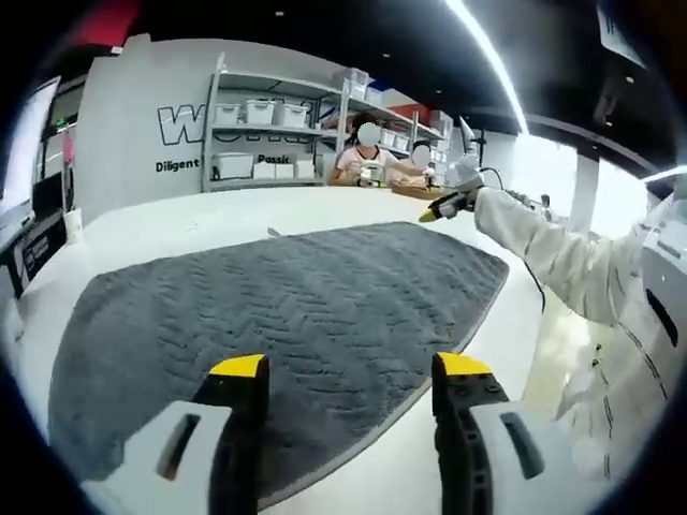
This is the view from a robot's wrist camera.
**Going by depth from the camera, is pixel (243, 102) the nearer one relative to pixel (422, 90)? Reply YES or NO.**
YES

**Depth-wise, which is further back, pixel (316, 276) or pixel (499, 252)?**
pixel (499, 252)

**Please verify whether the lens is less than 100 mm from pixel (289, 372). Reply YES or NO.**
NO

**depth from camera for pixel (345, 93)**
2219 mm

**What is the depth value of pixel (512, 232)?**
354 mm

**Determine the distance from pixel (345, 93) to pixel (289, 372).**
2914 mm

